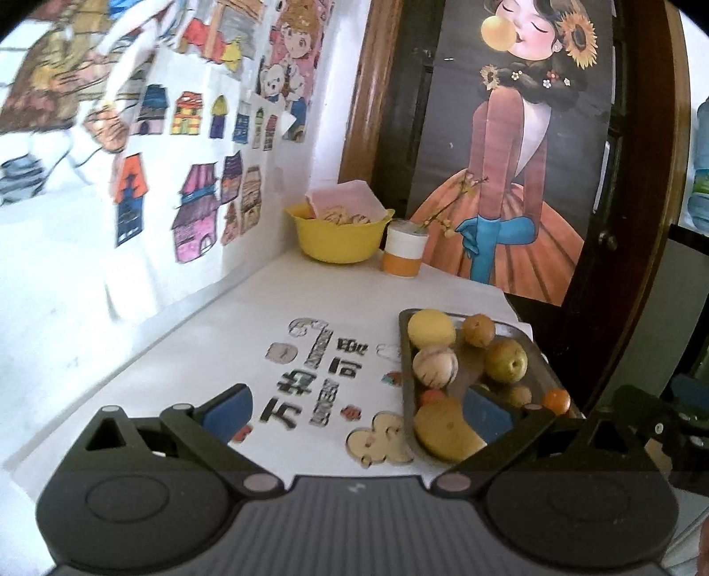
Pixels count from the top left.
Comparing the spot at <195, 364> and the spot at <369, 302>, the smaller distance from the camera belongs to the spot at <195, 364>.
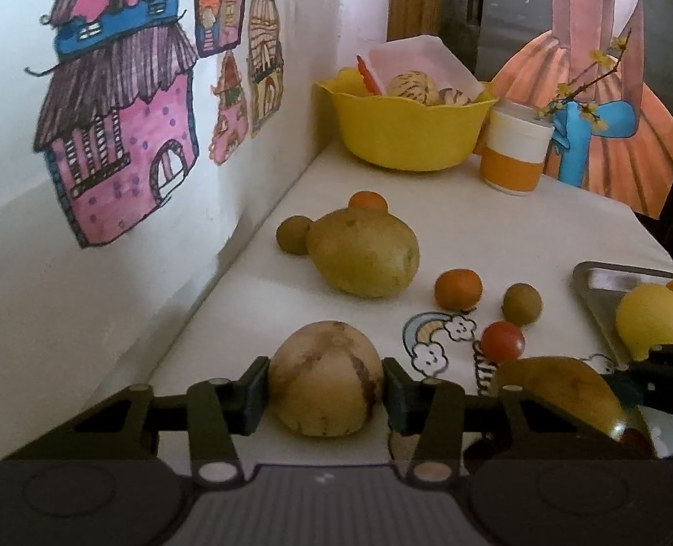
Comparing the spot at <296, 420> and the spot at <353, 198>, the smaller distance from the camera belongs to the spot at <296, 420>.
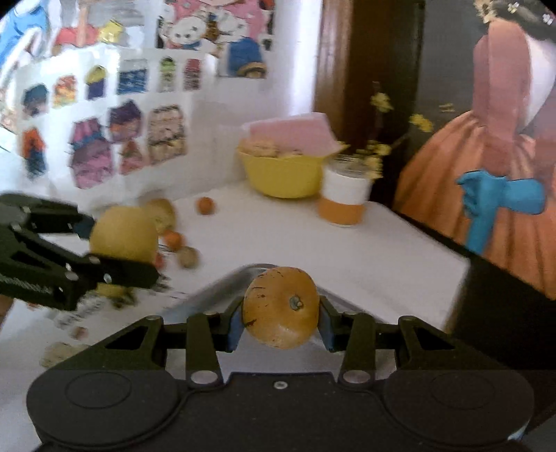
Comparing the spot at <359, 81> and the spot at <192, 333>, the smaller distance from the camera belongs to the spot at <192, 333>.
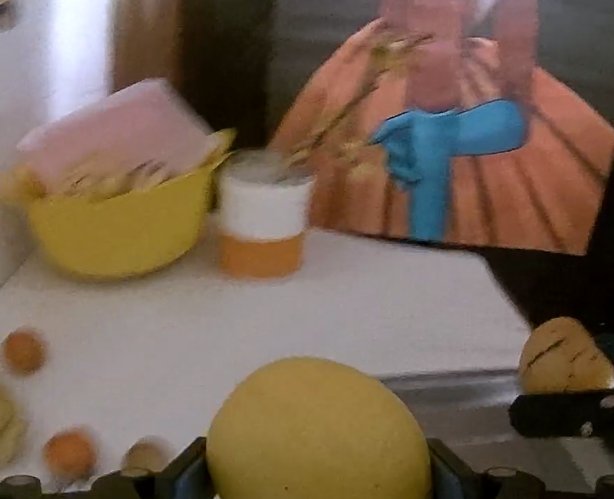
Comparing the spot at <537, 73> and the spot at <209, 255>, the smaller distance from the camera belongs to the spot at <209, 255>.
